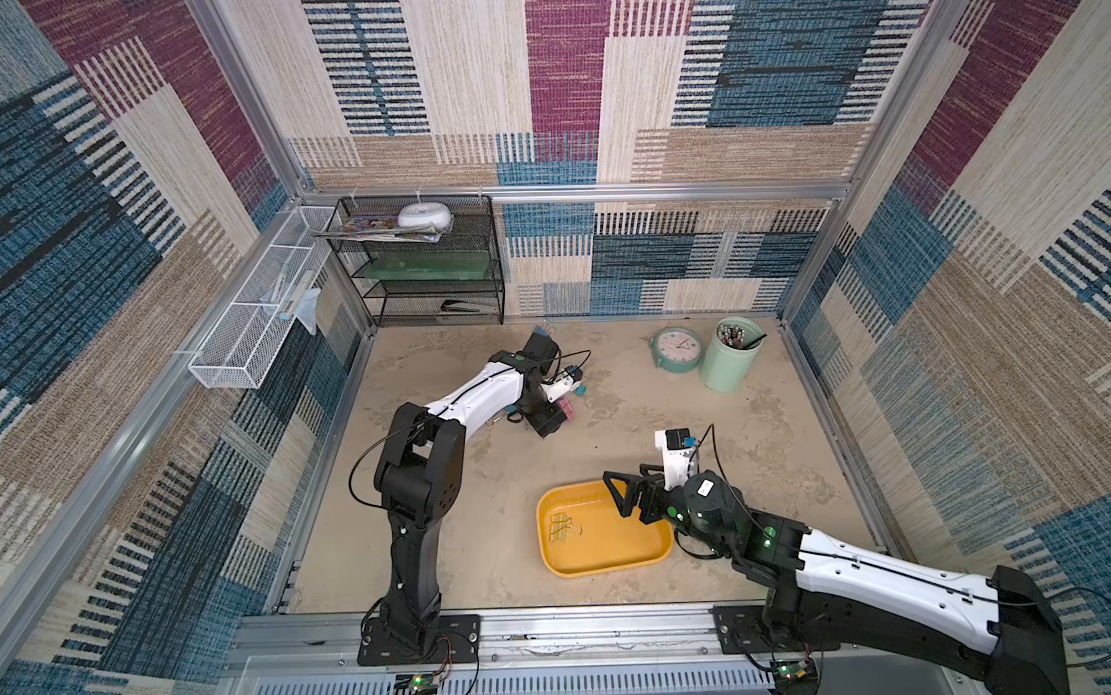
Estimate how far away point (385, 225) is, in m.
0.940
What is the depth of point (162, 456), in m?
0.626
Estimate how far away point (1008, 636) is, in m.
0.421
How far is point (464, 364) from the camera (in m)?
1.139
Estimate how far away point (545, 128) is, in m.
0.864
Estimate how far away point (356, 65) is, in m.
0.769
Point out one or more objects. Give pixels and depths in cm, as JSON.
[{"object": "mint green pen cup", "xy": [725, 369], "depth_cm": 103.3}, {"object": "white round tape dispenser", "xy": [419, 216], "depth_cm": 91.0}, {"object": "magazines on shelf top", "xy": [380, 227], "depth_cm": 93.3}, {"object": "pens in cup", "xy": [735, 337], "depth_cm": 95.1}, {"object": "black mesh desk shelf", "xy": [432, 260], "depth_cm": 109.3}, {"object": "mint green alarm clock", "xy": [673, 350], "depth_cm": 112.5}]
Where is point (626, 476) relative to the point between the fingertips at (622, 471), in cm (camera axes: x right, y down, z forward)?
-0.6, -1.5, -8.8
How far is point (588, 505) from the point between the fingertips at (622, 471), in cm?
17.6
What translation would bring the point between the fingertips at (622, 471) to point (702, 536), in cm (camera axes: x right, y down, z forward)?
9.1, 5.4, -14.4
